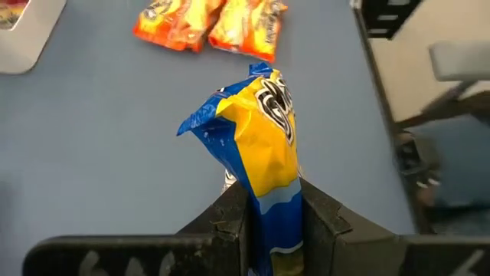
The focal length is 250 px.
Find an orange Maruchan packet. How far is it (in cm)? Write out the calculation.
Pixel: (246, 31)
Edges: (219, 16), (279, 32)
Size in pixels = √((279 − 219)² + (32 − 16)²) = 62 px
Physical size ≈ 10.2 cm
Distance from the camera = focal length × physical size / size in pixels = 250 × 10.2 / 62 = 41.1 cm
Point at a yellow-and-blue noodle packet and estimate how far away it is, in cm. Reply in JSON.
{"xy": [242, 123], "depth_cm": 7.8}
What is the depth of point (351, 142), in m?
0.374
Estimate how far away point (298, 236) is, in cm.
8.0
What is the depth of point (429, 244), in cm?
3.5
